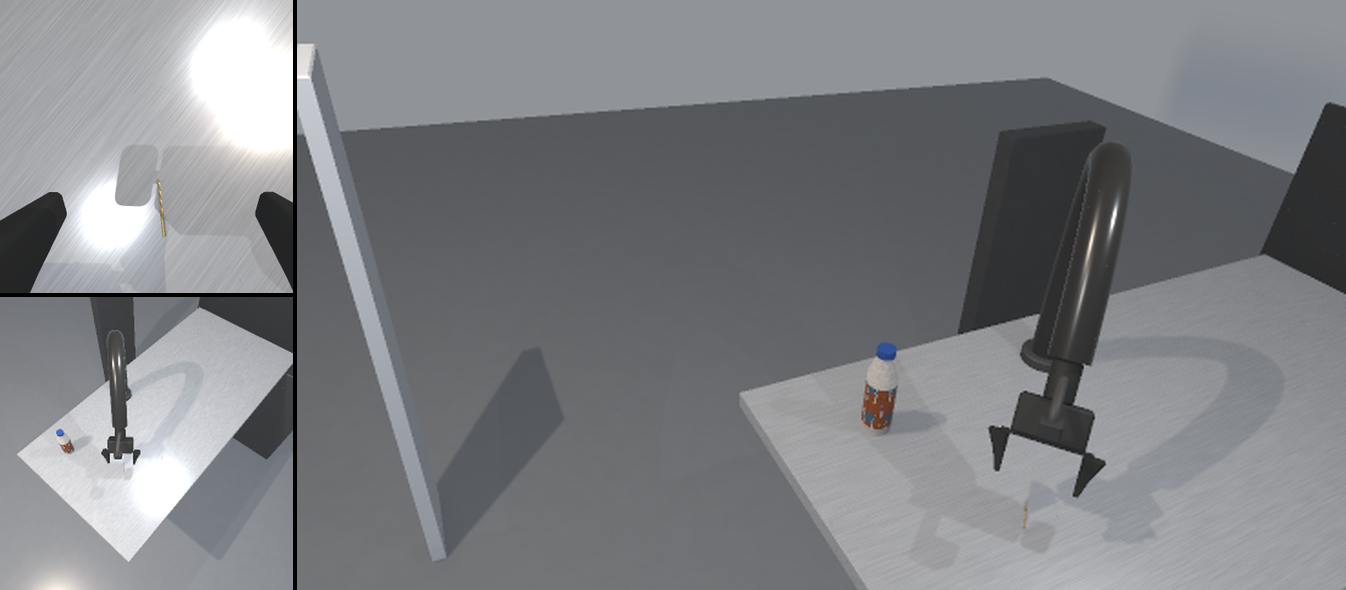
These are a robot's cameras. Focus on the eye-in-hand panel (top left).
the point at (x=221, y=133) distance from viewpoint: 176 mm
the point at (x=75, y=94) observed depth: 195 mm
Euclidean the point at (x=75, y=94)–the point at (x=282, y=36): 220 mm
viewer distance to the point at (x=278, y=132): 171 mm
the point at (x=282, y=36) camera range: 181 mm
range to the point at (x=97, y=138): 187 mm
the point at (x=78, y=180) distance from viewpoint: 185 mm
